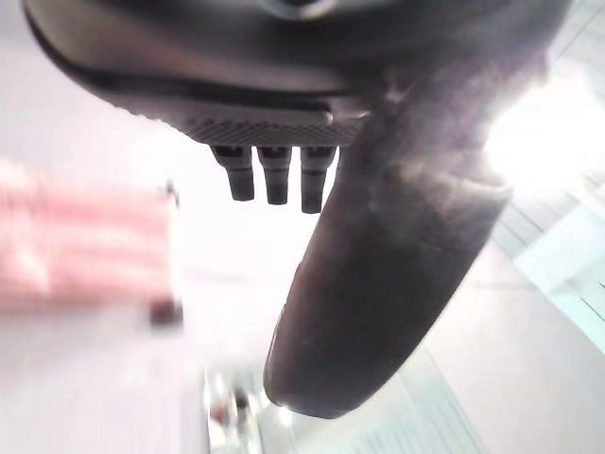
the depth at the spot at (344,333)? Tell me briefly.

It's 7.1 centimetres away.

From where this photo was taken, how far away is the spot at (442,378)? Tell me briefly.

Depth: 75.6 centimetres.

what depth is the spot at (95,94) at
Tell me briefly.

6.7 centimetres, roughly.

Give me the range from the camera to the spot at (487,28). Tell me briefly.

4.3 centimetres from the camera.

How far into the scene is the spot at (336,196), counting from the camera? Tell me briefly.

The camera is 6.6 centimetres from the spot at (336,196).

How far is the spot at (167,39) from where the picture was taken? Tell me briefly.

Looks like 4.9 centimetres.

